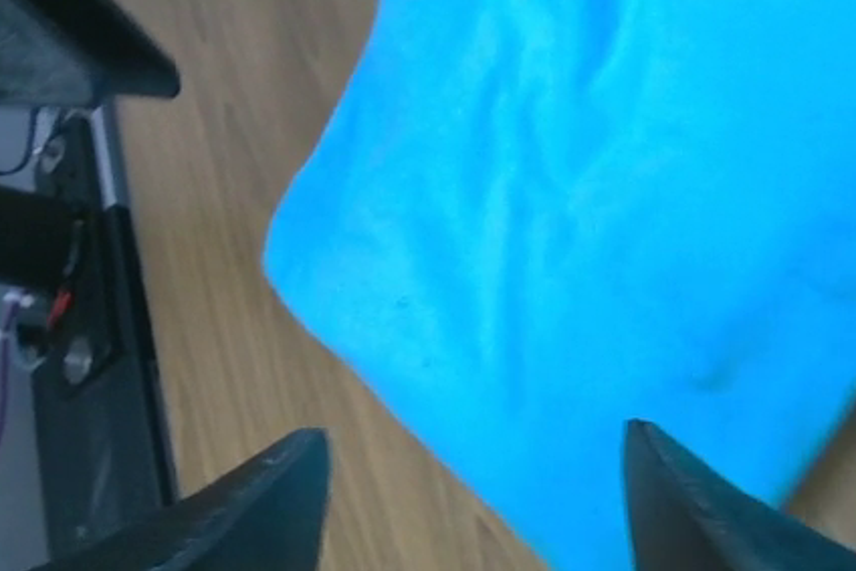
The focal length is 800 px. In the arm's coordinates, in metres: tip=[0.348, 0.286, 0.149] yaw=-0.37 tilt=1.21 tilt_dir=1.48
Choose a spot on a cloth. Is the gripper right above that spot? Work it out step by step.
Cloth: at (657, 152)
Going straight down, the gripper lands at: (723, 475)
Gap right in the image ≈ -0.004 m
Gap up in the image ≈ 0.099 m
Image right, in the arm's axes = (cos(yaw), sin(yaw)) = (cos(-0.37), sin(-0.37)) = (0.932, -0.362)
Image up, in the arm's axes = (-sin(yaw), cos(yaw)) = (0.362, 0.932)
Move = gap right × image right + gap up × image up = -0.004 × (0.932, -0.362) + 0.099 × (0.362, 0.932) = (0.032, 0.094) m
Target = tip + move = (0.348, 0.286) + (0.032, 0.094) = (0.380, 0.380) m
Length of the move = √(0.032² + 0.094²) = 0.099 m
Lined up (within 0.02 m)? 0.099 ≥ 0.02, so no
